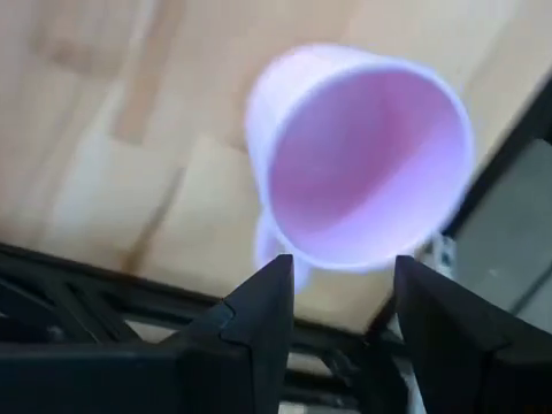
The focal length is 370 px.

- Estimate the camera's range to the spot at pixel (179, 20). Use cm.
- Close to 19.1 cm.
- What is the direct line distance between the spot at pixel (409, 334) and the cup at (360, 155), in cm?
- Approximately 15.5 cm.
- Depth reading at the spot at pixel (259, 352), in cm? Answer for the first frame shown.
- 6.3 cm or so.
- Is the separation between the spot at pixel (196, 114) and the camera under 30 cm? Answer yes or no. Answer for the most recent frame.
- yes
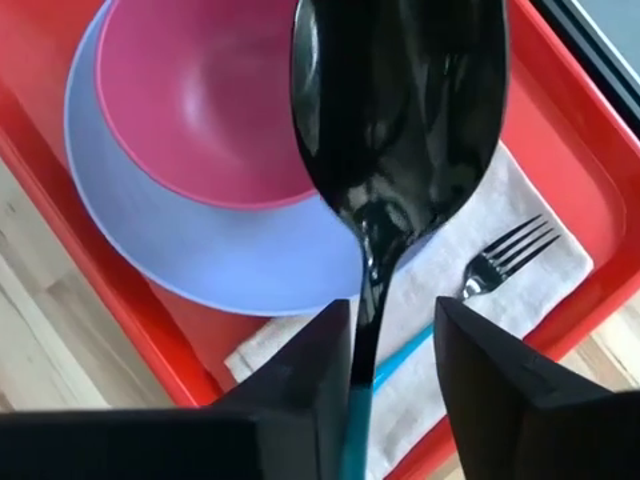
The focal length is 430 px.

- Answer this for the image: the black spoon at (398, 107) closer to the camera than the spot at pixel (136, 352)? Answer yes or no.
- yes
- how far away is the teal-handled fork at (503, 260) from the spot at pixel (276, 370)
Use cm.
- Roughly 26.2 cm in a straight line.
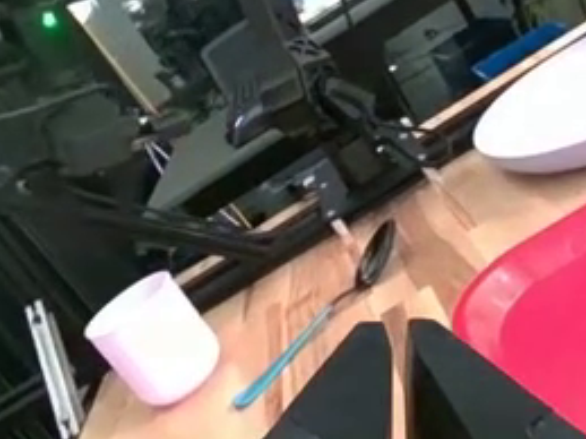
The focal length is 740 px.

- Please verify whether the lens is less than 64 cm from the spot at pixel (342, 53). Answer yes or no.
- no
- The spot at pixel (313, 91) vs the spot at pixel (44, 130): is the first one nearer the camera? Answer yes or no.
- no
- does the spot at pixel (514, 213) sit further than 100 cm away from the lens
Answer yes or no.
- no
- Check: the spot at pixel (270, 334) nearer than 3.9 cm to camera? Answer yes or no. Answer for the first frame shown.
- no
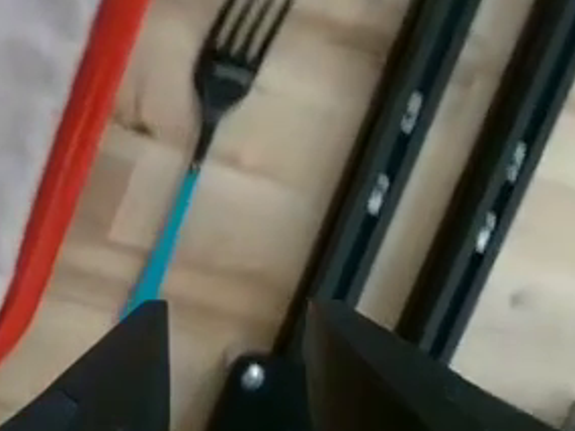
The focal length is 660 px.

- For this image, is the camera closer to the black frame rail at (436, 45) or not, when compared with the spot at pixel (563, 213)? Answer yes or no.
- yes
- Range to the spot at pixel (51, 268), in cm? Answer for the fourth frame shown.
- That's 24.0 cm.
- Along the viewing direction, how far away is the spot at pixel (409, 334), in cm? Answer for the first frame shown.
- Around 8.8 cm.
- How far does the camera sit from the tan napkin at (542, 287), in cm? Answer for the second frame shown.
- Depth: 29.2 cm.
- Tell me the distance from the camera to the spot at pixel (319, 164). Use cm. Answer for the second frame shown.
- 9.3 cm or so.
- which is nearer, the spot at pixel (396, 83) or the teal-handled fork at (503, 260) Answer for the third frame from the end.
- Should be the spot at pixel (396, 83).
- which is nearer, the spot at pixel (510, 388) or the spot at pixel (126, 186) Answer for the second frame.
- The spot at pixel (510, 388) sits closer.
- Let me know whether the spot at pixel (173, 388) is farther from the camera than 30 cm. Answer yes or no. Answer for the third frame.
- yes
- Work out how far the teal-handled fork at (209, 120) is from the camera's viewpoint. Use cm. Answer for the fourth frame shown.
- The depth is 26.9 cm.
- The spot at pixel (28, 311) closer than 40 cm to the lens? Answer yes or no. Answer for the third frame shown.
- no
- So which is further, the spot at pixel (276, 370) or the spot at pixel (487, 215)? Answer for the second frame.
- The spot at pixel (487, 215), I'd say.
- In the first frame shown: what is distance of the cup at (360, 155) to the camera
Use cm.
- It's 22.9 cm away.
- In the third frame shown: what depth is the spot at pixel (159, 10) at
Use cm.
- It's 452.0 cm away.
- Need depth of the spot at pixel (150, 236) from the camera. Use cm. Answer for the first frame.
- 24.5 cm or so.
